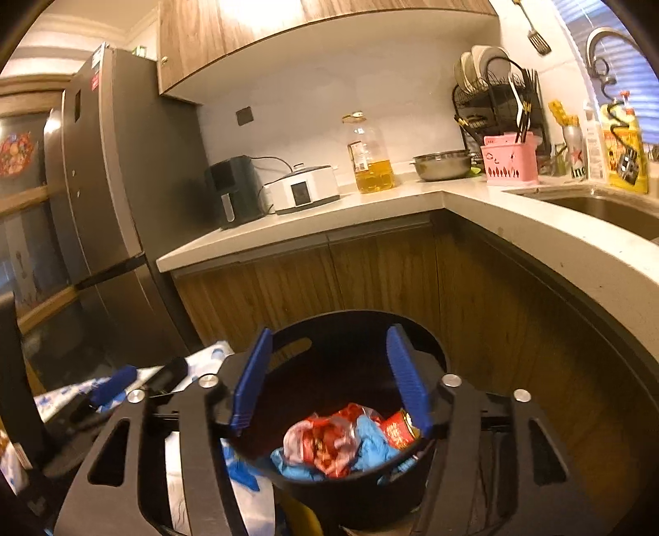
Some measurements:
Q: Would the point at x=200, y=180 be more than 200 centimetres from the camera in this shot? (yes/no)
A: no
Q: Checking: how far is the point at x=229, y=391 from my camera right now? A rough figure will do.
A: 8 centimetres
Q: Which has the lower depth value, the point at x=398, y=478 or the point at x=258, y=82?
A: the point at x=398, y=478
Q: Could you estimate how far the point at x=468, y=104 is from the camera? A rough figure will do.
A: 88 centimetres
